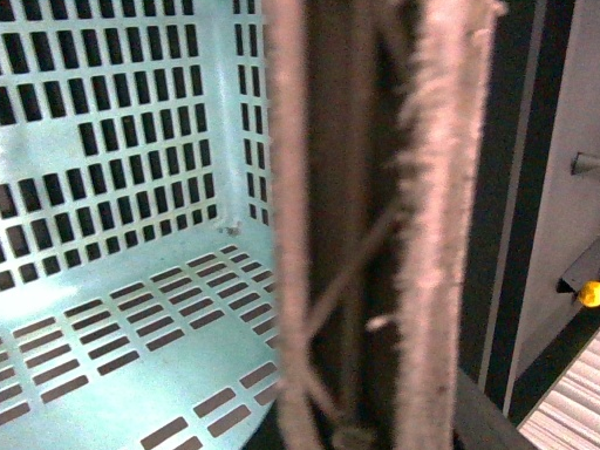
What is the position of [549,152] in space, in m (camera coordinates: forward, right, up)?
(0.646, 0.356, 0.103)

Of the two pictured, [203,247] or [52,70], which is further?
[203,247]

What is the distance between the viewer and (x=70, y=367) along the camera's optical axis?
291 millimetres

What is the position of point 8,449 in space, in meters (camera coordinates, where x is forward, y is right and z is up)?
(0.244, -0.148, -0.114)

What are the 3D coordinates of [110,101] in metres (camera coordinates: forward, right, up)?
(0.317, -0.125, 0.082)

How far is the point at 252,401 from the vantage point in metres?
0.27

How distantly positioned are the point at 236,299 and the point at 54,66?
0.19 m

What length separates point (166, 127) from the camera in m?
0.35

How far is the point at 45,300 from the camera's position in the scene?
0.33 m

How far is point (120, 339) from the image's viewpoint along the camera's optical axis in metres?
0.31

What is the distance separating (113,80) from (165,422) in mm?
216

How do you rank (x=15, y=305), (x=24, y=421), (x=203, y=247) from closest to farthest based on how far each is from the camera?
(x=24, y=421) < (x=15, y=305) < (x=203, y=247)

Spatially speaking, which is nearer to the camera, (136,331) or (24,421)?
(24,421)

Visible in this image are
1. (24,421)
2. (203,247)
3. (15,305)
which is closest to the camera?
(24,421)

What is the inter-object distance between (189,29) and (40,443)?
270 millimetres

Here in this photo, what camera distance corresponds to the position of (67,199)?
318mm

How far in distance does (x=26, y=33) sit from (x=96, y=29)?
3.9cm

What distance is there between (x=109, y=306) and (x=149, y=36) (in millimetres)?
187

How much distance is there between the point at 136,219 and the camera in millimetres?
351

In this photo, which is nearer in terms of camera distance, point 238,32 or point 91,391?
point 91,391

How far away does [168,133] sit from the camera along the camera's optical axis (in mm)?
348

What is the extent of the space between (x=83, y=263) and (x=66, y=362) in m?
0.07

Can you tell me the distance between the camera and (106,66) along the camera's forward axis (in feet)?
1.01
